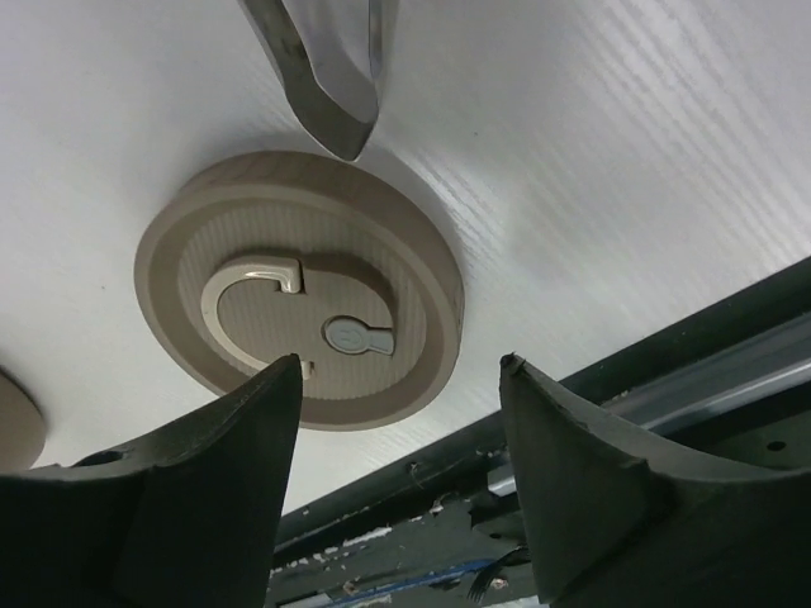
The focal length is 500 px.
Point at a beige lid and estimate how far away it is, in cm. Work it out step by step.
Pixel: (280, 253)
Edge pixels: (150, 228), (458, 345)
Span in pixels = √((458 − 150)² + (345 − 228)²) = 329 px
Actual span ≈ 10.6 cm
Distance = focal length × actual span ÷ span in pixels = 500 × 10.6 ÷ 329 = 16.1 cm
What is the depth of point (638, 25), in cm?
11.6
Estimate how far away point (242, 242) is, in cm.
15.4
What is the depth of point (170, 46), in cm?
13.4
